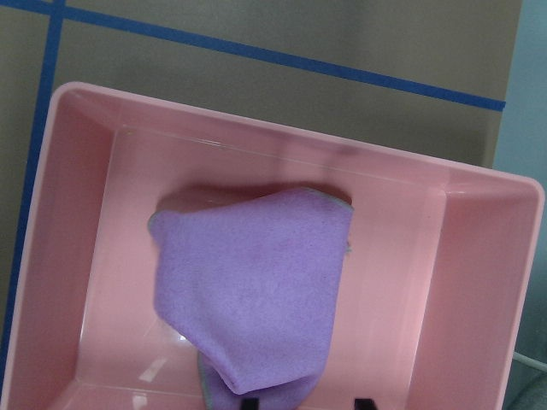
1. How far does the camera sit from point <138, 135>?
32.7 centimeters
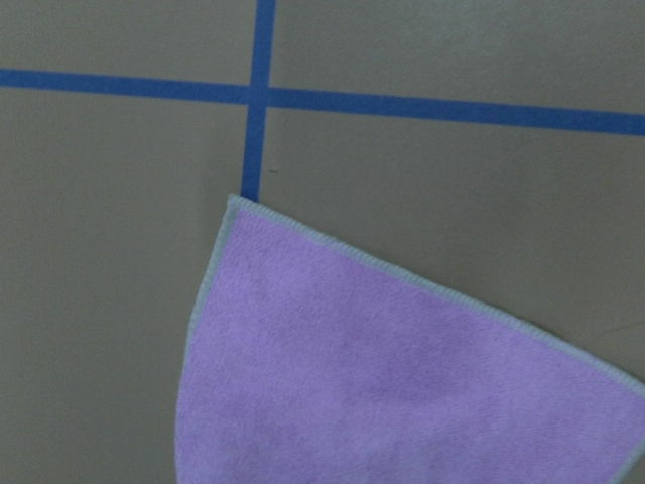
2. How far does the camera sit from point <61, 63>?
25.7 centimeters
